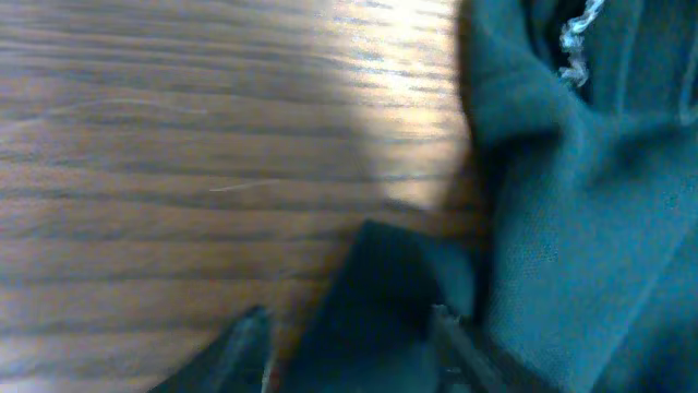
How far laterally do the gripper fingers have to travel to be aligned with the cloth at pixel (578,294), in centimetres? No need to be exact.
right: 6 cm
